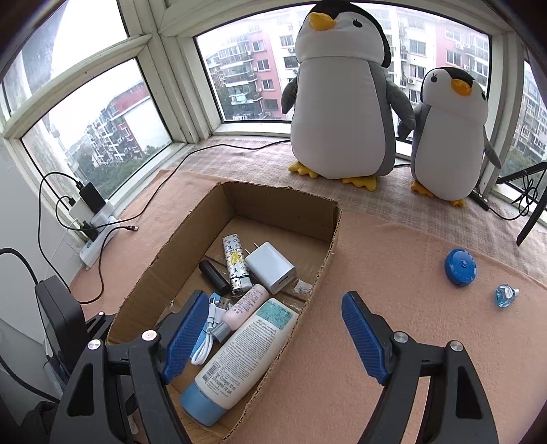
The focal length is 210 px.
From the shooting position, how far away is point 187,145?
53.9 cm

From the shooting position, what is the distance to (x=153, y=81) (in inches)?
14.53

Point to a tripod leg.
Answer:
(534, 217)

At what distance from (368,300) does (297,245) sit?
0.107 m

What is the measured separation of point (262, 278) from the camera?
210 millimetres

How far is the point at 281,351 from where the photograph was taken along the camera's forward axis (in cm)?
13.3

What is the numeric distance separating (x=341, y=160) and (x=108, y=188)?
1.771 ft

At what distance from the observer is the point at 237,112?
0.492m

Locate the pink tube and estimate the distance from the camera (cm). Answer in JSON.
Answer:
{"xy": [244, 302], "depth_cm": 19.8}

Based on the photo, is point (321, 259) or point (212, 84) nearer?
point (321, 259)

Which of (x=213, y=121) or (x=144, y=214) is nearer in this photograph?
(x=144, y=214)

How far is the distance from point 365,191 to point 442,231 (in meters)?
0.137

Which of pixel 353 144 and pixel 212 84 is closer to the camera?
pixel 353 144

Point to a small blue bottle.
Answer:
[506,295]

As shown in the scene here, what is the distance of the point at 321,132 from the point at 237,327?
273 mm

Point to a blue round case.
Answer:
(461, 266)

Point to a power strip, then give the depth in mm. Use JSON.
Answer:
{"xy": [99, 236], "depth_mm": 333}

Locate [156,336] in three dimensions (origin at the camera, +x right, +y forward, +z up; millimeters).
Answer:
(-48, 69, -40)

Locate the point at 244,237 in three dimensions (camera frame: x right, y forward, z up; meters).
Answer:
(-0.040, 0.279, 0.000)

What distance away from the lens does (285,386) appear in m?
0.166

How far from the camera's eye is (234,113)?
49.5cm

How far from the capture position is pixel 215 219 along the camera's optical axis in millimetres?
279
